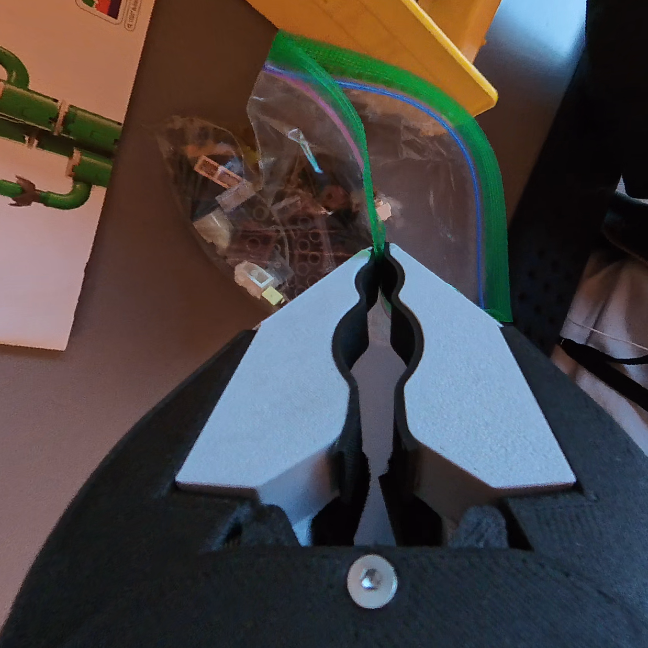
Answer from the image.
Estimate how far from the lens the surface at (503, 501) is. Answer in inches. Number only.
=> 2.4
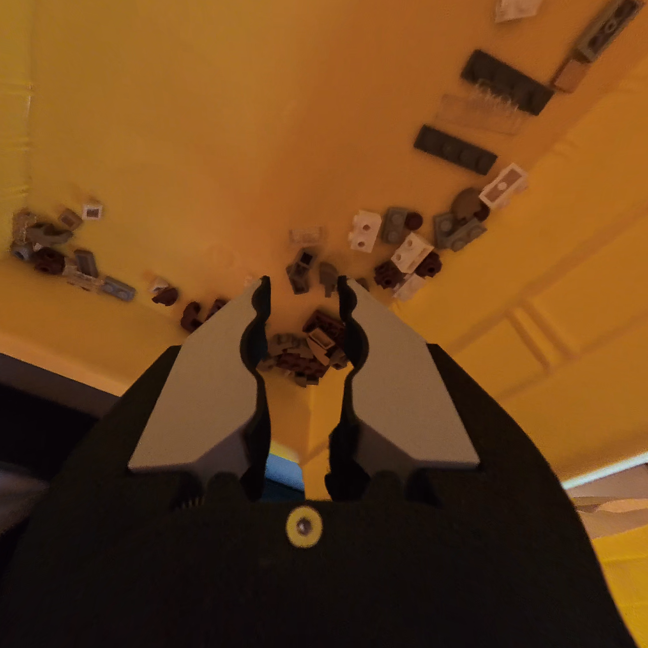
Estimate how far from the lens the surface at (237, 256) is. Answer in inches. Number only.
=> 6.2
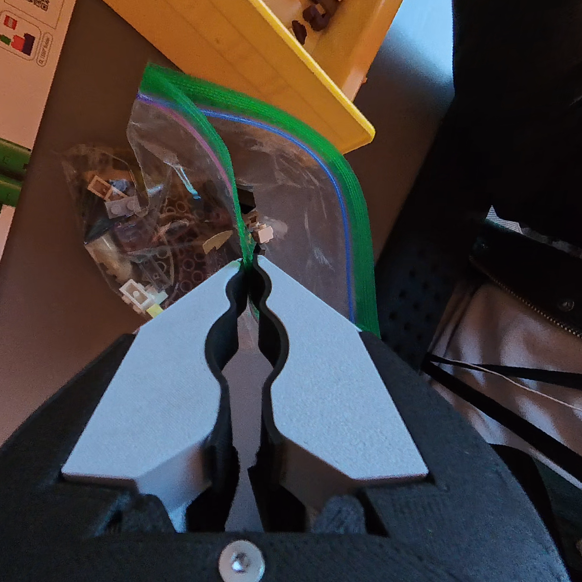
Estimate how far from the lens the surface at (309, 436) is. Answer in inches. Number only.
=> 2.8
